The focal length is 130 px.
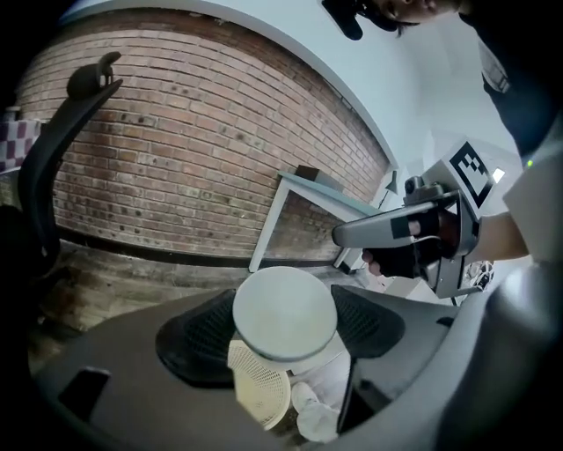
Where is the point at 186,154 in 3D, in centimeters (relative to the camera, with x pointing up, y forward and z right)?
(32.8, 50.7, -46.4)

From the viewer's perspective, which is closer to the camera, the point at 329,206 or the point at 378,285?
the point at 329,206

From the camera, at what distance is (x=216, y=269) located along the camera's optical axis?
837mm

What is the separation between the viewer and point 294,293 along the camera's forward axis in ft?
0.263

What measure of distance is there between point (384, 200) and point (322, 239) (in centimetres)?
86.5

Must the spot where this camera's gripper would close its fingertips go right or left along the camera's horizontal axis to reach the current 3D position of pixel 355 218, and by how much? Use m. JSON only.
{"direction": "right", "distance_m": 0.201}

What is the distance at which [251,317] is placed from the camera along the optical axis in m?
0.063

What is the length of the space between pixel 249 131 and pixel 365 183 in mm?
1166

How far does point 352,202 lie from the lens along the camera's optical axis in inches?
13.63

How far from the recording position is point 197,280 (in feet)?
2.241

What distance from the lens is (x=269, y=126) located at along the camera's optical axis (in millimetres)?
616

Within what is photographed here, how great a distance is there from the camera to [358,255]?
1.450 metres

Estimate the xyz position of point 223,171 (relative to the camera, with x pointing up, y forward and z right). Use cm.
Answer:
(27.0, 62.7, -30.8)

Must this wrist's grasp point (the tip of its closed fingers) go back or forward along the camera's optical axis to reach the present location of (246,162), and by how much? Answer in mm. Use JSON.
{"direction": "forward", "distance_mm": 549}

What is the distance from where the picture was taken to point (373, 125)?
77.4 centimetres

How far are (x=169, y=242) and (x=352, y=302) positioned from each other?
0.926m

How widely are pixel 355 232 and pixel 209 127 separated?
731 millimetres

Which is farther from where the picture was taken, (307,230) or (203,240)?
(307,230)

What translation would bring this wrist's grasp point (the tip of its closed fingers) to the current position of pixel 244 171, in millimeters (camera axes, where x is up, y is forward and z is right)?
(335, 564, -221)

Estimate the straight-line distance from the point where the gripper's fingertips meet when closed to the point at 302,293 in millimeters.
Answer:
31

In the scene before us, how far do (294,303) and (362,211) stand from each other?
0.329 metres

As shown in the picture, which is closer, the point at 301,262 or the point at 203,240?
the point at 203,240

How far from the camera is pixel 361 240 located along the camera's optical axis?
117 mm

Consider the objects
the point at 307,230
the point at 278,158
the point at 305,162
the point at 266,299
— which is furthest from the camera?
the point at 307,230

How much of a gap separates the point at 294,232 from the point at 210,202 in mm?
642

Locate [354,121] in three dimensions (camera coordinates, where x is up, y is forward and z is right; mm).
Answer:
(791, 812, 555)

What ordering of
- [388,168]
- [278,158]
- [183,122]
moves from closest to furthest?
[183,122] < [278,158] < [388,168]
